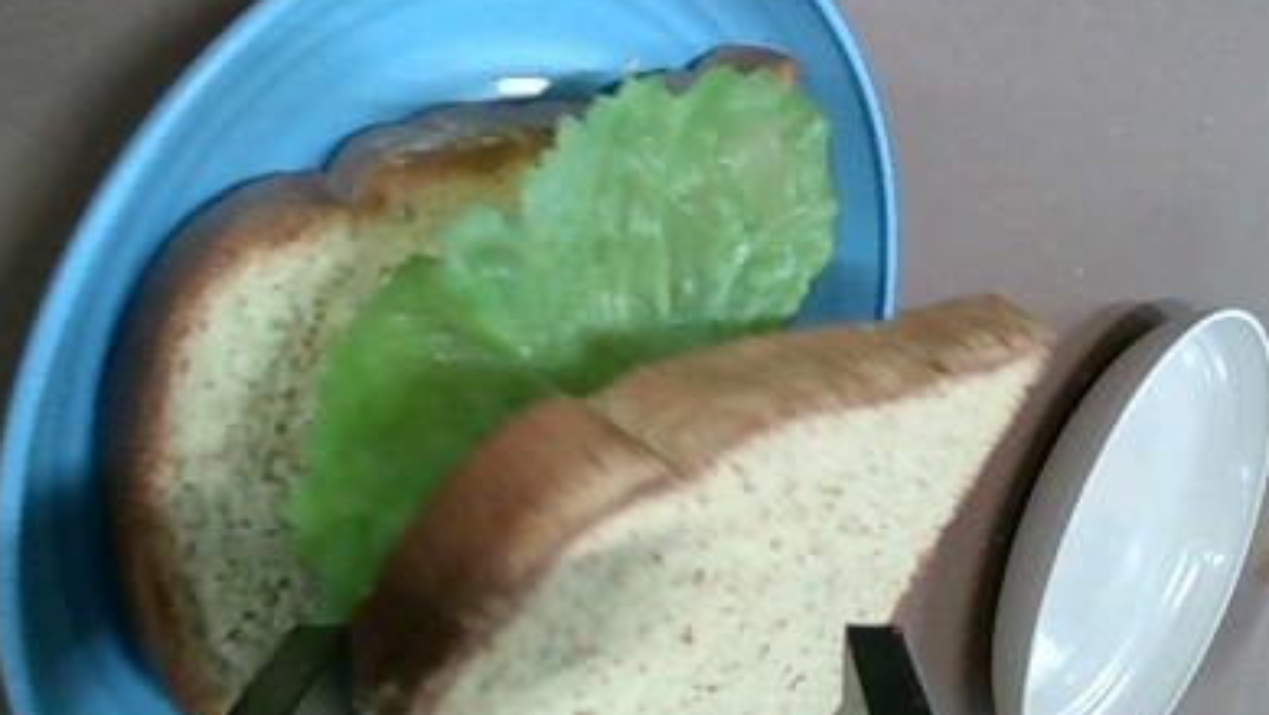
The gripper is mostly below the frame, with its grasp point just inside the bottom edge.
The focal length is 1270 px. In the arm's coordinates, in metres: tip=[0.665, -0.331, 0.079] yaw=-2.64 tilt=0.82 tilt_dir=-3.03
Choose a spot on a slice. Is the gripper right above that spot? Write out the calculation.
Slice: pixel (595, 631)
Spot straight below the gripper: (534, 635)
Gap right in the picture ~ 0.011 m
Gap up in the picture ~ -0.006 m
Picture right, in the arm's axes = (cos(yaw), sin(yaw)) = (cos(-2.64), sin(-2.64)) = (-0.877, -0.481)
Picture up, in the arm's axes = (-sin(yaw), cos(yaw)) = (0.481, -0.877)
Move = gap right * picture right + gap up * picture up = 0.011 * (-0.877, -0.481) + (-0.006) * (0.481, -0.877) = (-0.013, 0.000) m
New position = tip + move = (0.665, -0.331) + (-0.013, 0.000) = (0.652, -0.331) m
Length of the move = sqrt((-0.013)**2 + 0.000**2) = 0.013 m
Lined up (within 0.02 m)? 0.013 < 0.02, so yes
